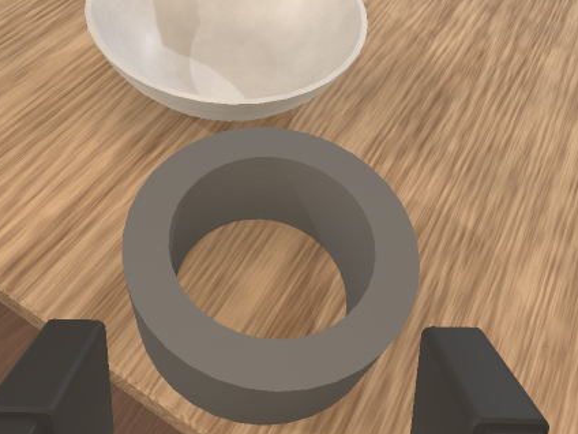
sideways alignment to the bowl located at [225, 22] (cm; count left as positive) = 2.6
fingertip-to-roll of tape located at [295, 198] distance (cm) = 14.3
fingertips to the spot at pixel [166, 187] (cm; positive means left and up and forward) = (3.8, 0.4, 11.1)
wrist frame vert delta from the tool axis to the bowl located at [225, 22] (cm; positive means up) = 6.6
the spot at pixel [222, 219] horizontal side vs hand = left
